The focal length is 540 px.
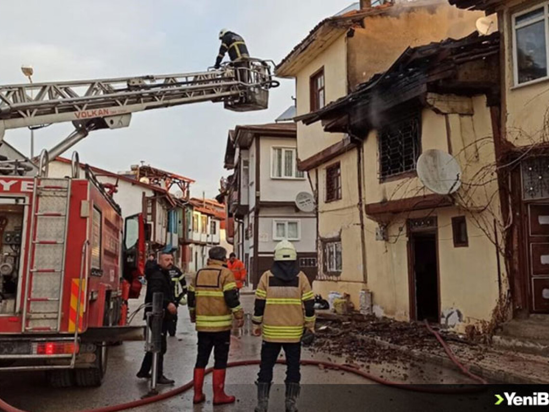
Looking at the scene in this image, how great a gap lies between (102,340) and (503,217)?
681cm

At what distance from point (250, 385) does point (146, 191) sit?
32581 millimetres

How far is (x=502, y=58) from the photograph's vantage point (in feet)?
30.6

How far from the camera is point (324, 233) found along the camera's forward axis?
16430 mm

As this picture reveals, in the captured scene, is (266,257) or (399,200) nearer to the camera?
(399,200)

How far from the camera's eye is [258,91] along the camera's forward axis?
1278cm

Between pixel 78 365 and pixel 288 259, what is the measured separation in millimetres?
2656

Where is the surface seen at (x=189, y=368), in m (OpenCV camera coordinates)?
(-1.29, 2.46, 8.20)

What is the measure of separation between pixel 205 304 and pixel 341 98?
8022 millimetres

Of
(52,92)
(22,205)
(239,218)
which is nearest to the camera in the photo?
(22,205)

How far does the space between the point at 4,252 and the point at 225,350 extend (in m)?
2.70

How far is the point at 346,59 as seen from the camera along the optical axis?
14.6 metres

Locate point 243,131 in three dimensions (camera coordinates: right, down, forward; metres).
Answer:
(-1.45, -3.47, 25.04)

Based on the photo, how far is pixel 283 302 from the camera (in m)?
5.64

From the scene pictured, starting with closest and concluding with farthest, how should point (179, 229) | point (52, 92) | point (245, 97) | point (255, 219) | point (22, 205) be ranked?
1. point (22, 205)
2. point (52, 92)
3. point (245, 97)
4. point (255, 219)
5. point (179, 229)

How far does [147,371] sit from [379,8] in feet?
39.3

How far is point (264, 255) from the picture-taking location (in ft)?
81.4

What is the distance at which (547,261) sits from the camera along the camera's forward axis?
29.7 feet

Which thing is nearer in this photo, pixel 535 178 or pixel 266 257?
pixel 535 178

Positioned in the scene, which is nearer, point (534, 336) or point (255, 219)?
point (534, 336)

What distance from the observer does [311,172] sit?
17.6 meters

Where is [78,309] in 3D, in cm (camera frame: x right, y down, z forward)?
(-204, 108, 565)

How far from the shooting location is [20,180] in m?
5.79
